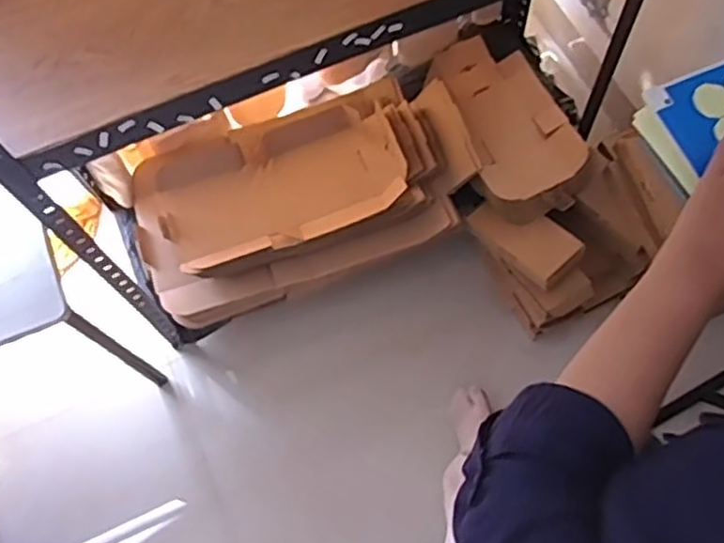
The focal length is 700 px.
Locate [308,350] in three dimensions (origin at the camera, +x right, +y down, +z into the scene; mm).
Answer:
(-113, 169, 1489)

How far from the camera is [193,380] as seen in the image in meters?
1.449

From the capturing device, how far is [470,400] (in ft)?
4.323

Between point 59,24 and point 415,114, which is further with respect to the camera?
point 415,114

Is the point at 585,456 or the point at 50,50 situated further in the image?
the point at 50,50

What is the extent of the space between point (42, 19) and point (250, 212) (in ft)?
1.630

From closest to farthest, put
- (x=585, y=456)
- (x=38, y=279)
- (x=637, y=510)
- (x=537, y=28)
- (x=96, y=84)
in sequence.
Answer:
(x=637, y=510) < (x=585, y=456) < (x=96, y=84) < (x=38, y=279) < (x=537, y=28)

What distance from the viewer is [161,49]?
0.851 metres

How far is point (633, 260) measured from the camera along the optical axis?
4.344ft

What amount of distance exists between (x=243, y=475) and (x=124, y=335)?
1.244 feet

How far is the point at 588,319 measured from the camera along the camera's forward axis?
4.420 ft

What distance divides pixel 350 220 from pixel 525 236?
1.069 feet

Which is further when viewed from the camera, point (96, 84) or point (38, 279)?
point (38, 279)

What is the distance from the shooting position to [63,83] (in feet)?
2.752

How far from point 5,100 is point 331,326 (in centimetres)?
80.5

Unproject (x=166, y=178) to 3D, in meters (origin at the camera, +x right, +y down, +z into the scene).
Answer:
(-0.372, -0.176, 1.352)

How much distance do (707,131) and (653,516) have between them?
0.343 metres

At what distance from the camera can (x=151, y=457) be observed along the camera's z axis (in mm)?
1610

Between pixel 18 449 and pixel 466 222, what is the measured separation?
1.033 m

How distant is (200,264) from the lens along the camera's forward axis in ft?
4.188

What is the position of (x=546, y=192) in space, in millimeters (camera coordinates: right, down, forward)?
(346, -148, 1294)

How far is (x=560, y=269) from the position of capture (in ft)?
4.124

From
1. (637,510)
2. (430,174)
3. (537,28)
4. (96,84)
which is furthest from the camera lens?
(537,28)
